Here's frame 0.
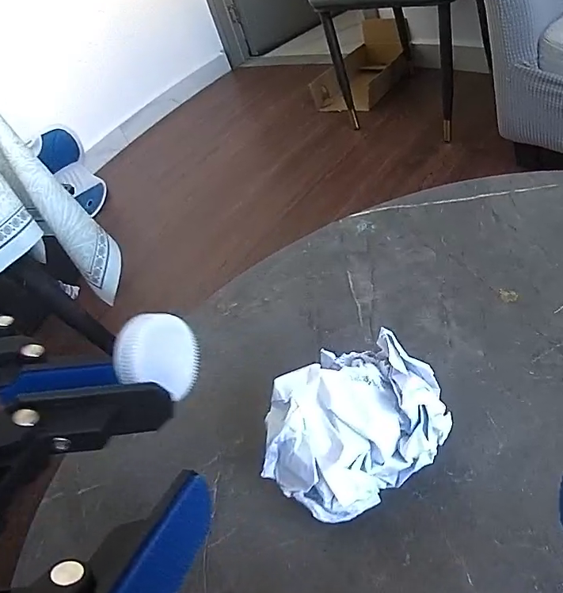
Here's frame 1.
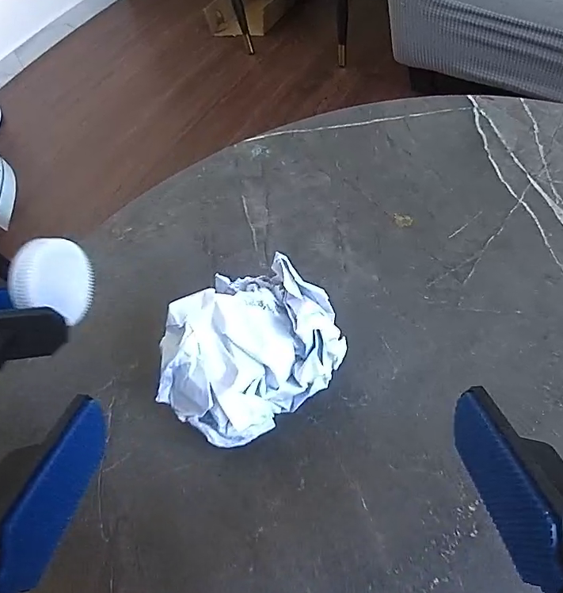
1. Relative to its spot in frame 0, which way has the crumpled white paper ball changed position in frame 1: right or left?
left
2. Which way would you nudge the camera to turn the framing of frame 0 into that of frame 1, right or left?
right
